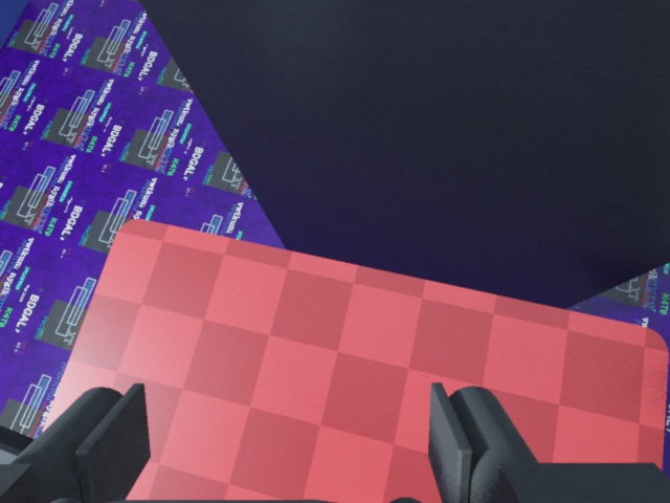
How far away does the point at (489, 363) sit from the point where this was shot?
About 9.2in.
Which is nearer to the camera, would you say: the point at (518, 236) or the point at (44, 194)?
The point at (518, 236).
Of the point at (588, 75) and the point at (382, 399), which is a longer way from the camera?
The point at (588, 75).
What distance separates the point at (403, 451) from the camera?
About 8.8in.
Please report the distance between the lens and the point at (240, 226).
About 47.7in.
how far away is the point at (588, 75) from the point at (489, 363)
About 8.2in.
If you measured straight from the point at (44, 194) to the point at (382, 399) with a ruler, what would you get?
About 52.2in.
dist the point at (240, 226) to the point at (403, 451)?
About 40.7in.
